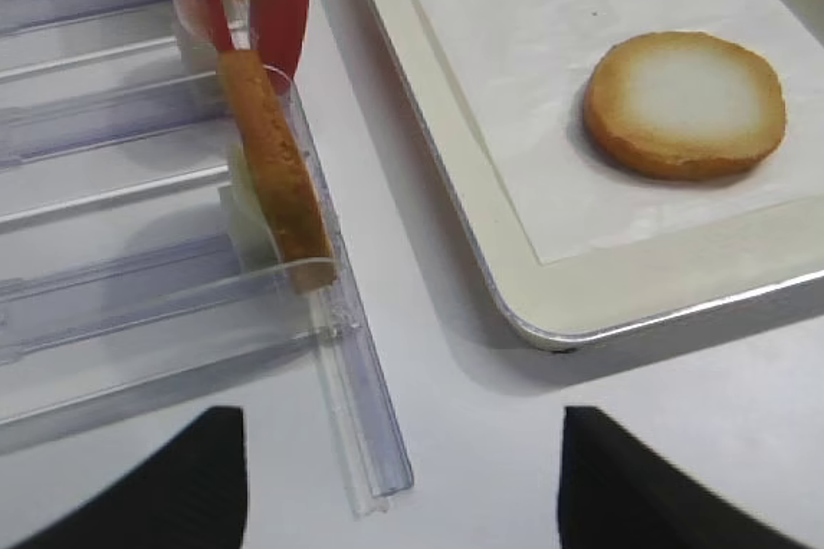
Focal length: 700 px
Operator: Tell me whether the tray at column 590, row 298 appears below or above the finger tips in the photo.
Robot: Above
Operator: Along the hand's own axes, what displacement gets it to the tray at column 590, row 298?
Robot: Right 8.5cm / down 4.7cm / forward 18.9cm
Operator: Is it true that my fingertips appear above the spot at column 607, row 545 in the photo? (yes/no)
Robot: Yes
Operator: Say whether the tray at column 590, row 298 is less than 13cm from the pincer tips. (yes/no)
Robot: No
